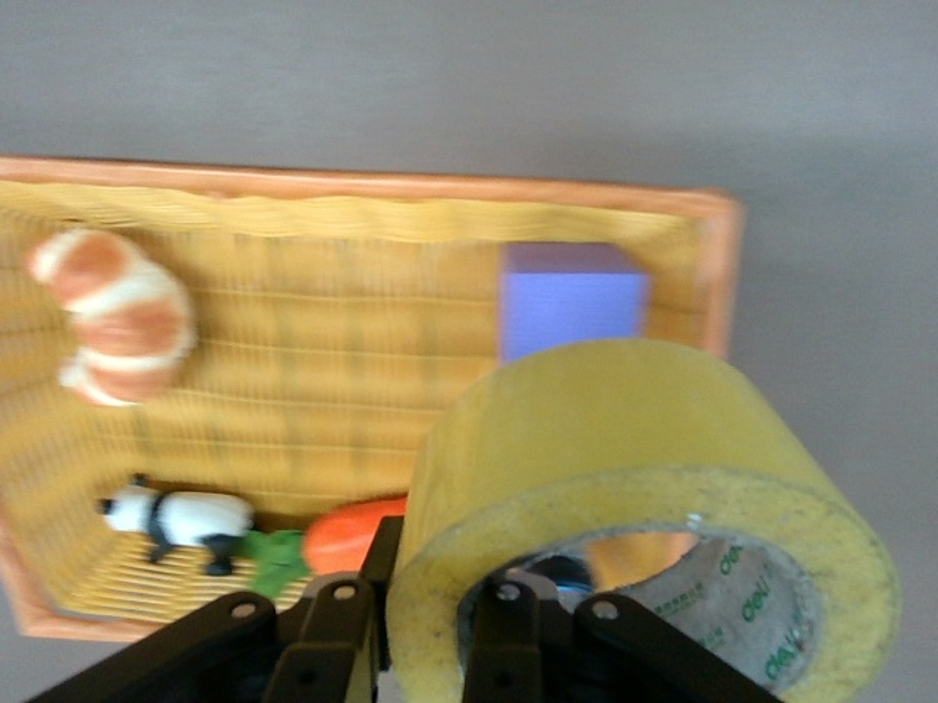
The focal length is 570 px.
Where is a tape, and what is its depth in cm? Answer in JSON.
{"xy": [607, 453], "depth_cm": 10.9}
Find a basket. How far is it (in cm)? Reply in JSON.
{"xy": [343, 289], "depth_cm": 32.3}
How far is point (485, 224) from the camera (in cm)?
28.1
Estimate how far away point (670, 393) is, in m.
0.125
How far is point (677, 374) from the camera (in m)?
0.133
